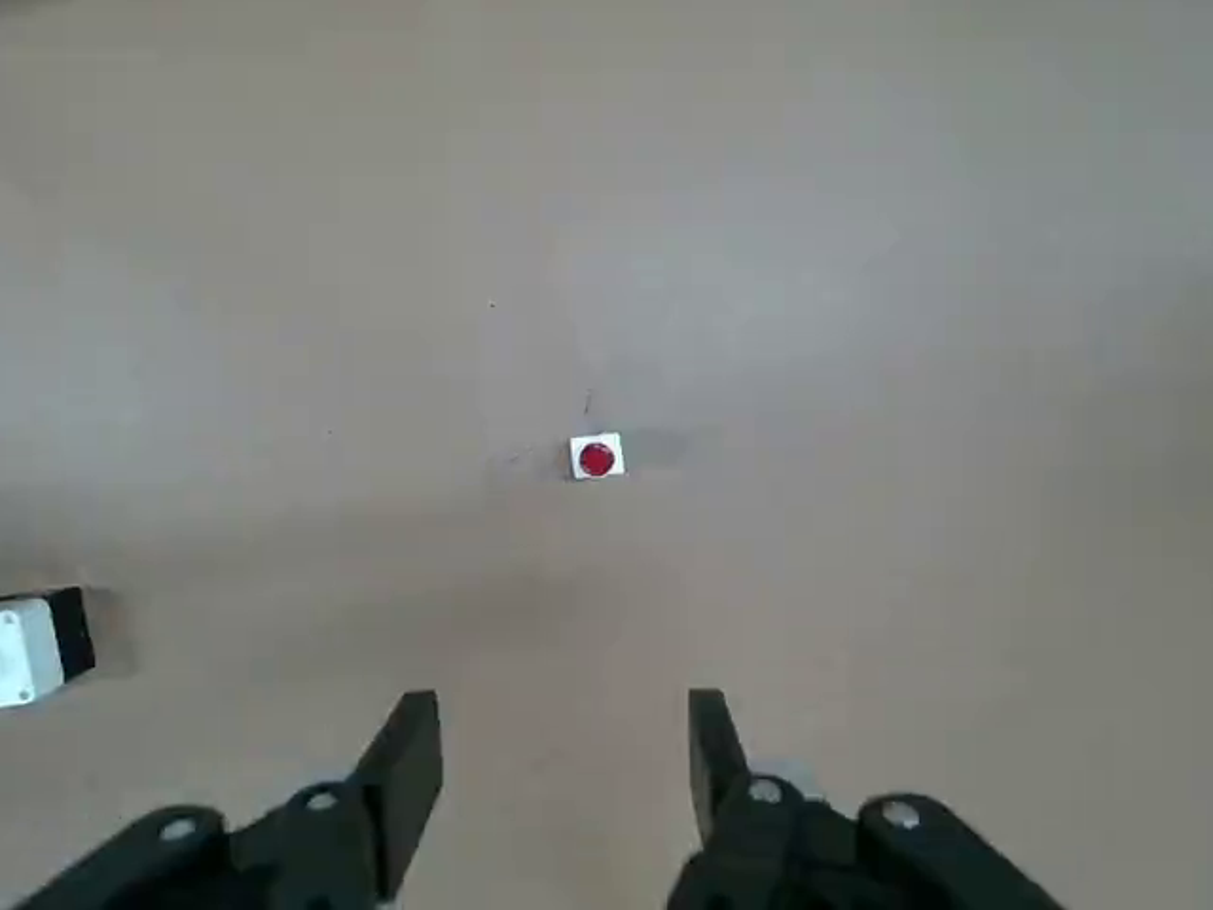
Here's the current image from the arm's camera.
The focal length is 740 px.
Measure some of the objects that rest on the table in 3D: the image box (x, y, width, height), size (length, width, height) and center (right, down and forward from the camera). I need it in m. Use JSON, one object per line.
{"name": "white cube with red dot", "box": [569, 432, 56, 48], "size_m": [0.037, 0.031, 0.080], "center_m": [-0.007, 0.001, 0.545]}

